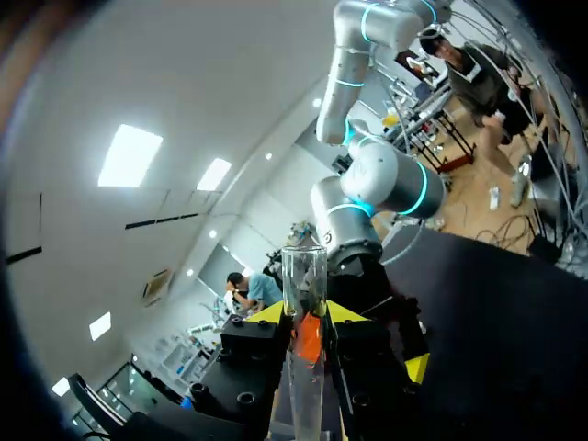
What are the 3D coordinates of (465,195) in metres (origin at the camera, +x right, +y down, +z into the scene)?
(1.568, -0.340, 1.395)

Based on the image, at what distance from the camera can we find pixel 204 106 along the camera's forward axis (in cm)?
162.2

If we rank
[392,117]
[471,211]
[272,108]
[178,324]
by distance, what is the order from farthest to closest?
1. [178,324]
2. [392,117]
3. [272,108]
4. [471,211]

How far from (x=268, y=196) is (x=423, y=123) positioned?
4.295 meters

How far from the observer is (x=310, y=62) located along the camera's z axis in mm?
2467

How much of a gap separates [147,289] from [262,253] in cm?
327.8

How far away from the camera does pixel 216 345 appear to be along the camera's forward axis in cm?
271.4

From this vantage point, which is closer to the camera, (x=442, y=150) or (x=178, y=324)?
(x=442, y=150)

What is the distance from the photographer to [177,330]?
144.07 inches

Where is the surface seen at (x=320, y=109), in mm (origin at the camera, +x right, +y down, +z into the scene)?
(450, -3324, 4646)

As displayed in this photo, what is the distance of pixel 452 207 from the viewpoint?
1508mm

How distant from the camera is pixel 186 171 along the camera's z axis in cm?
220.3

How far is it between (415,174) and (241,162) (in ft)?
12.319

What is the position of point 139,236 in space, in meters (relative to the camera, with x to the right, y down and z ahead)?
(-2.250, 0.087, 1.965)

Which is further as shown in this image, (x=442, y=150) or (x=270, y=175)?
(x=270, y=175)

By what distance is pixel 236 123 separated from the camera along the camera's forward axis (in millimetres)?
2418

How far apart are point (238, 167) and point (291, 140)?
190.0 cm

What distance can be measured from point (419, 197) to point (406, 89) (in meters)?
5.249

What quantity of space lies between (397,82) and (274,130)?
3389 mm

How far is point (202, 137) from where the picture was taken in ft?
6.582

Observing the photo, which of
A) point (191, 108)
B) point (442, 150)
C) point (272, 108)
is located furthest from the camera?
point (272, 108)

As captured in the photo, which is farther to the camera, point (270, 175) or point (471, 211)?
point (270, 175)

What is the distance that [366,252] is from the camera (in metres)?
0.271
